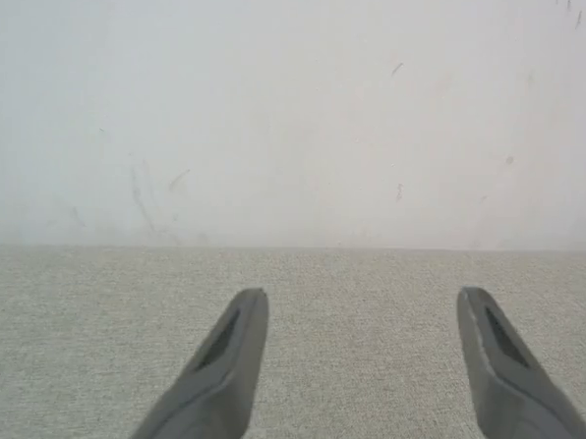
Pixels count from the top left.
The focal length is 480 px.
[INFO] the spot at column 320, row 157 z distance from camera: 0.496 m
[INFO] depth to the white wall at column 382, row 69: 0.457 m
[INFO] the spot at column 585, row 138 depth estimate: 0.514 m
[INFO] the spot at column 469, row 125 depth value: 0.494 m
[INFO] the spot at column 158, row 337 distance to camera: 0.268 m
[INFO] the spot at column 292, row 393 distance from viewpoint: 0.230 m
